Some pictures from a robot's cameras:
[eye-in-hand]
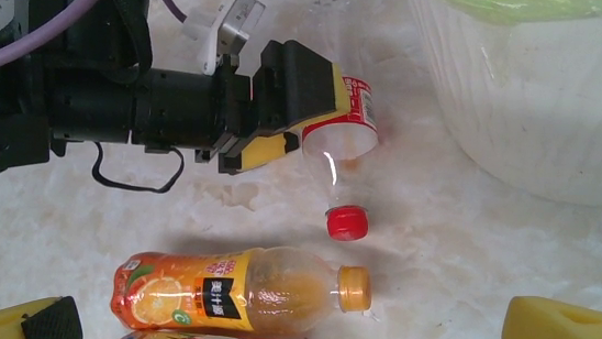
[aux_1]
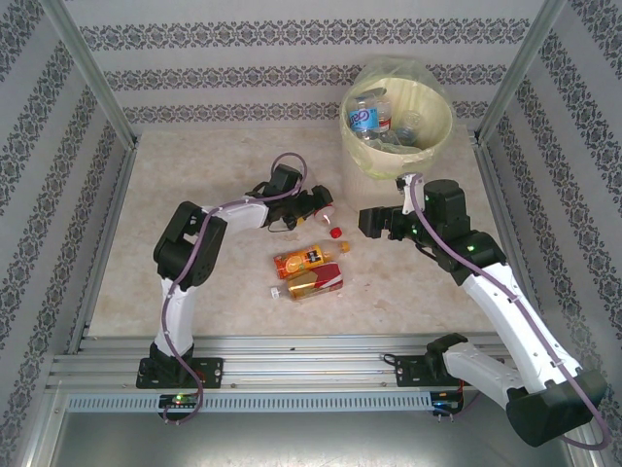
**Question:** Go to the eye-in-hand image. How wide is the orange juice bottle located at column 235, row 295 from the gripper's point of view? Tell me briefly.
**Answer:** 5.5 centimeters, roughly.

